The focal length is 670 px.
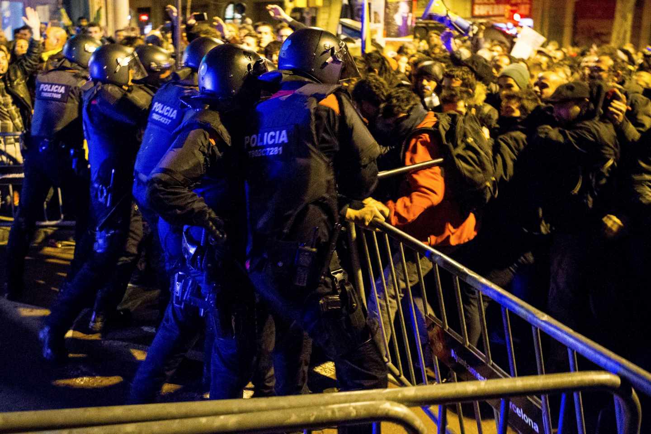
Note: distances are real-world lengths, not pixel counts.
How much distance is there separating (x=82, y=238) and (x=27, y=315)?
2.39ft

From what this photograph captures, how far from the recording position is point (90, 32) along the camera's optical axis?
9523 mm

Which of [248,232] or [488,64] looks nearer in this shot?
[248,232]

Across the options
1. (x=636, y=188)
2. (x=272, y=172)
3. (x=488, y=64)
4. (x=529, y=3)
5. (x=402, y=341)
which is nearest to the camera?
(x=272, y=172)

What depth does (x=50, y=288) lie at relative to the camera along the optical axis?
5.95 m

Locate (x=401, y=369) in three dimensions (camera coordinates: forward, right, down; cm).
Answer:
(388, 44, 88)

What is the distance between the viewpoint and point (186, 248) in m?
3.25

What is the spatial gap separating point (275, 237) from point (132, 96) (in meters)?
1.93

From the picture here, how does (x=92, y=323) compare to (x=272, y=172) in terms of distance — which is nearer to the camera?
(x=272, y=172)

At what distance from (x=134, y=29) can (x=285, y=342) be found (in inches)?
339

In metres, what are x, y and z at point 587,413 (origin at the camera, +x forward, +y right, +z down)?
(4.04, 1.57, 1.18)

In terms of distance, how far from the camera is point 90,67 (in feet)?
14.9

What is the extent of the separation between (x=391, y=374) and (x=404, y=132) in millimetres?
1421

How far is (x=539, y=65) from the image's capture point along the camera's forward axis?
7.89 metres

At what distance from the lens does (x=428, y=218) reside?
4.04 m

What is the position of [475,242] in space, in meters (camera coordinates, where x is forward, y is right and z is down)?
(4.70, 1.05, 0.18)

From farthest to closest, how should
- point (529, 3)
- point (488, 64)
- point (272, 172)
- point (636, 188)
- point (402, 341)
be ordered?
point (529, 3)
point (488, 64)
point (402, 341)
point (636, 188)
point (272, 172)

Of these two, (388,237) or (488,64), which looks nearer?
(388,237)

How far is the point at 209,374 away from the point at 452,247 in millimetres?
1650

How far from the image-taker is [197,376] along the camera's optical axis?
4.36 m

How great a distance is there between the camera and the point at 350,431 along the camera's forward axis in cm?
308

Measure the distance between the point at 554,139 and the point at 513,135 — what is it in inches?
16.9

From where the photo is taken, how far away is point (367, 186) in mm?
3107
